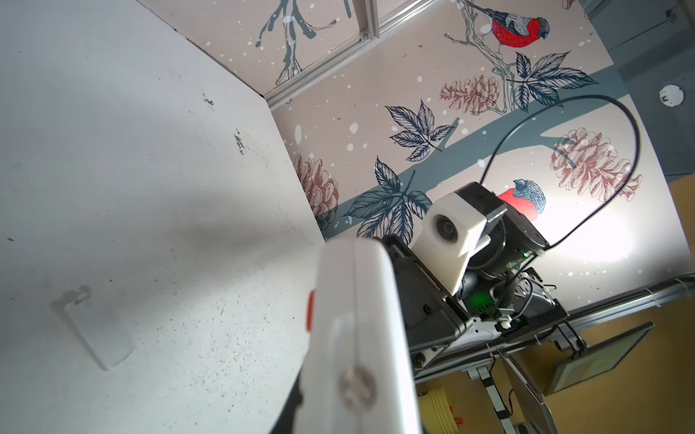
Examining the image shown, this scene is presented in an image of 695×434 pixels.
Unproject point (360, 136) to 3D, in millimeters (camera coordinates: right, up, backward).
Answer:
(50, 239, -829)

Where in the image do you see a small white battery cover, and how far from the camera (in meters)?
(94,330), 0.198 meters

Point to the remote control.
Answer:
(360, 319)

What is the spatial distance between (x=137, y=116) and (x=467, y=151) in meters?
0.783

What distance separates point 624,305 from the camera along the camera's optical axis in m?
0.680

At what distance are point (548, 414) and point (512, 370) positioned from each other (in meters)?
0.109

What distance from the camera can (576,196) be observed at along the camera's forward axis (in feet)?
2.288

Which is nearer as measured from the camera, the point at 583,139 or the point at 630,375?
the point at 583,139

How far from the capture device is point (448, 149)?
0.767 metres

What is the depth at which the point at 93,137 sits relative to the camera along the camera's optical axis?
260 millimetres

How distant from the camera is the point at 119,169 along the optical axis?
0.271 meters

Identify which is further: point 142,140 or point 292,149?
point 292,149

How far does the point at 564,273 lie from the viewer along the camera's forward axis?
72.7 cm

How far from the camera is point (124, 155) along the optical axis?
0.283 metres

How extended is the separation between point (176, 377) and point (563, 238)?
92.8 cm

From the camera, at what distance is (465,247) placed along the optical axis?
163 mm

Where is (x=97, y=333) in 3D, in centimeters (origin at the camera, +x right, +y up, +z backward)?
(-20.3, -9.3, -19.9)

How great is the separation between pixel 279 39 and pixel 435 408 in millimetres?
1106

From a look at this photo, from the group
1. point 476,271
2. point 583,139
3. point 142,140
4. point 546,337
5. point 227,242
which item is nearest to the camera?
point 476,271
